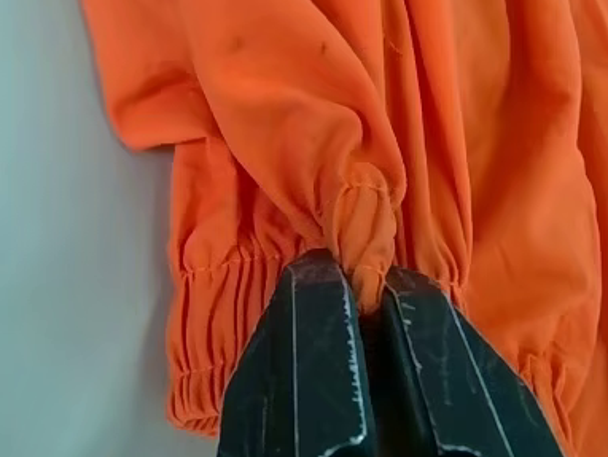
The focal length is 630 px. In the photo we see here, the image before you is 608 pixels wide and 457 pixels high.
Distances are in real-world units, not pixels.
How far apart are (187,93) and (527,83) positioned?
72 mm

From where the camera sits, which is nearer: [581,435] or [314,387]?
[314,387]

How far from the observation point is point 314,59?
0.10m

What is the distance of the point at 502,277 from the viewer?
117 millimetres

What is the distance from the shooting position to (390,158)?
99 millimetres

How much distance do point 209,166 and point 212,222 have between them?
11 mm

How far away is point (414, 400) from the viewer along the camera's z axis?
64 millimetres

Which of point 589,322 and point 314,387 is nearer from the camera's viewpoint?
point 314,387

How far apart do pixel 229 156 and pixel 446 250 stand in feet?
0.14

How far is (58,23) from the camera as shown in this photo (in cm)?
12.9

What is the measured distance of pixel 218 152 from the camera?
0.11 meters

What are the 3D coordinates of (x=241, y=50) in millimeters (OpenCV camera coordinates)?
(-10, -29, 102)

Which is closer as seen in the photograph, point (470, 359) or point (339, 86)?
point (470, 359)

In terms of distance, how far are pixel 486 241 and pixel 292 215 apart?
0.04 metres

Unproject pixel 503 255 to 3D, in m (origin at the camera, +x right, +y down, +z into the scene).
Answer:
(0.038, 0.005, 0.118)

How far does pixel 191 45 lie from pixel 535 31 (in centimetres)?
7.5

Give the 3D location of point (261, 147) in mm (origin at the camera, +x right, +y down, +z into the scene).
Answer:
(-7, -13, 101)

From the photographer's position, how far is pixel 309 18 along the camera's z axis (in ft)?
0.33

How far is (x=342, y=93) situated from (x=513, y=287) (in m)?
0.05

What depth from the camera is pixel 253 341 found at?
0.240 ft

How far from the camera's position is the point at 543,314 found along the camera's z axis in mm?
118
